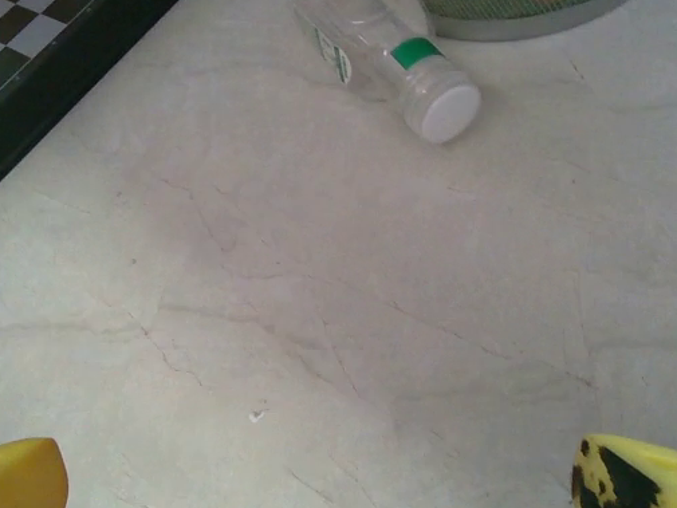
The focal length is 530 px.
(1) Check whether the point at (278,4) lies at a greater depth than the point at (547,465). Return a boolean.
Solution: true
(2) Check whether the point at (661,282) lies at a greater depth than the point at (656,126). Return a boolean.
Solution: false
(3) Check whether the point at (154,473) lies at a greater depth than the point at (673,492). Return a boolean.
Solution: true
(4) How far is the point at (154,473) away from the point at (661,282) in inches?
Solution: 10.6 inches
(5) How far off is the point at (318,433) from whoever took this picture in inches?
Solution: 10.1 inches
